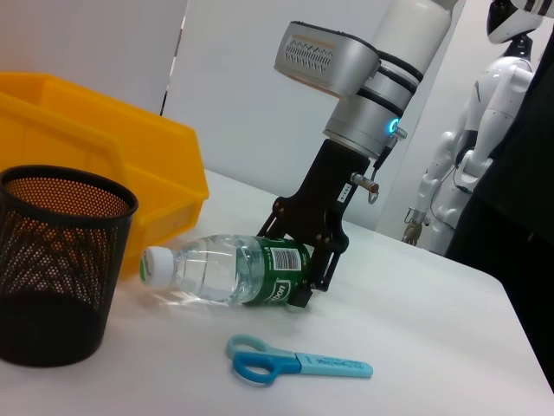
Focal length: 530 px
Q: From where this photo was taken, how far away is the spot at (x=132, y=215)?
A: around 32.8cm
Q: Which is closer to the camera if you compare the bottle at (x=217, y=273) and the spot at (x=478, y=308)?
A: the bottle at (x=217, y=273)
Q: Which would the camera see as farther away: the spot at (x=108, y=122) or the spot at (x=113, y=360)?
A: the spot at (x=108, y=122)
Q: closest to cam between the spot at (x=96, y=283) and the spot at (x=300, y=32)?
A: the spot at (x=96, y=283)
